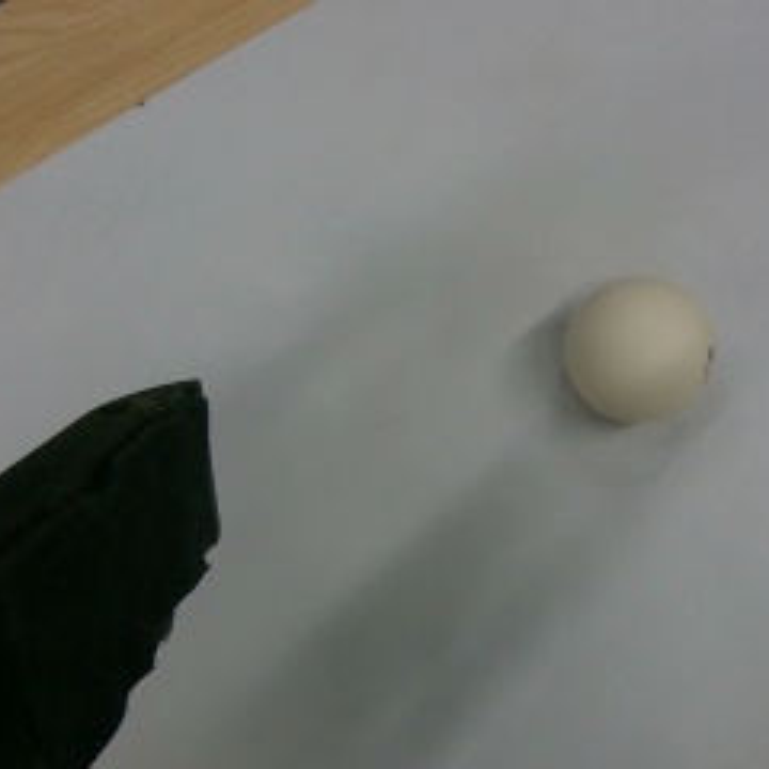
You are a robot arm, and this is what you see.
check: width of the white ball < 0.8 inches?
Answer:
No
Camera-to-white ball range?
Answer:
Estimated at 7.0 inches.
